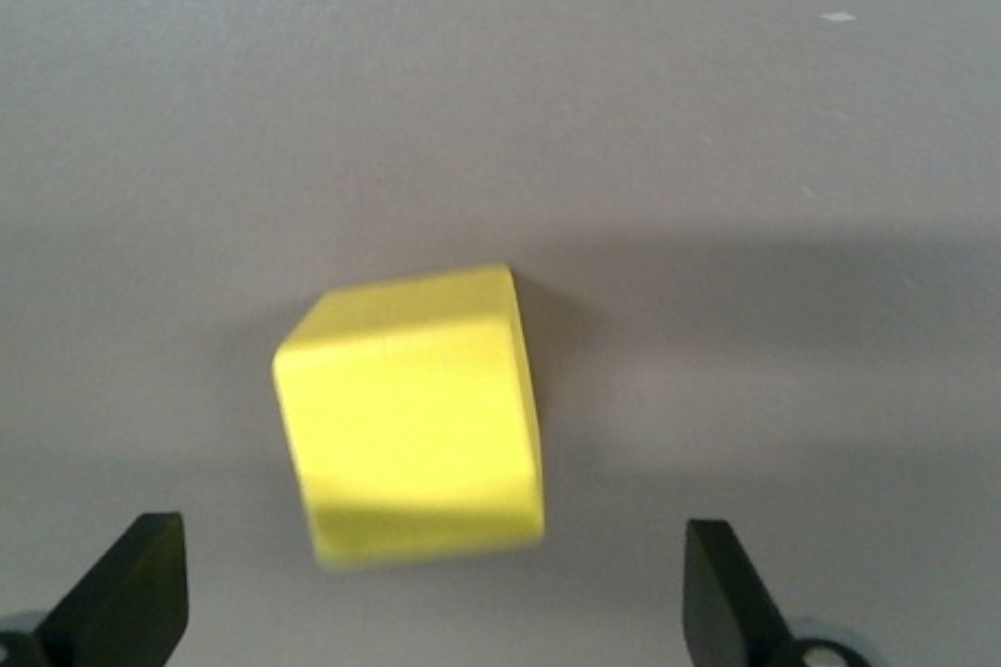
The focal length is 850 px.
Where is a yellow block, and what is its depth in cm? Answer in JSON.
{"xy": [418, 417], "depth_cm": 16.6}
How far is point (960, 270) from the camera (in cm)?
21.1
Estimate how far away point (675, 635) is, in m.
0.23
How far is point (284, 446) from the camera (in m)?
0.22
